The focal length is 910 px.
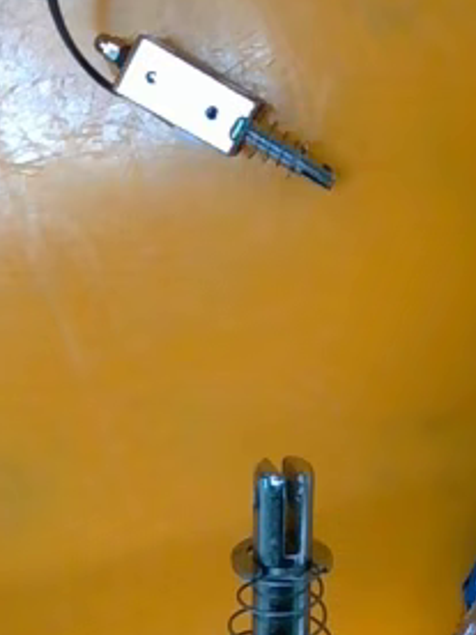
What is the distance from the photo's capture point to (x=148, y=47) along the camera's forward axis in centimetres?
19.8

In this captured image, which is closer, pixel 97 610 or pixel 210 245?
pixel 210 245

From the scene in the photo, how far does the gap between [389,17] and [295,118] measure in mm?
31

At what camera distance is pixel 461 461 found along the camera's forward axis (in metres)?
0.230

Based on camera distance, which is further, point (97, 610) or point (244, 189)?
point (97, 610)

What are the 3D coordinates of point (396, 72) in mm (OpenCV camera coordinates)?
(37, -56, 207)

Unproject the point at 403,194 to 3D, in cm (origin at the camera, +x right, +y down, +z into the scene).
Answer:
(3.9, -2.9, 21.4)

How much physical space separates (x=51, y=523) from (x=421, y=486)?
3.98 inches

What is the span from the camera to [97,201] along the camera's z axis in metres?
0.224

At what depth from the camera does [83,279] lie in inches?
9.04

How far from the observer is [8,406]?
24.1 centimetres

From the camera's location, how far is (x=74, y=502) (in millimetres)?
246

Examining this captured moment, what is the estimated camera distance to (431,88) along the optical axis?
0.207 metres

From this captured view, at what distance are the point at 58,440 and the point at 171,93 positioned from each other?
0.098 meters

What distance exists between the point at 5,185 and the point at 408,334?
0.106 m

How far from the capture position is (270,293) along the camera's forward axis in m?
0.225

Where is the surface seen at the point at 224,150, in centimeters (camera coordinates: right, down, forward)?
(-0.3, -3.7, 20.1)

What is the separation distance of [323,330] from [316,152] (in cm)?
4.4

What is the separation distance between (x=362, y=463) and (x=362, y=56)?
0.101 m

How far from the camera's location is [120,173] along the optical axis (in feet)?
0.726
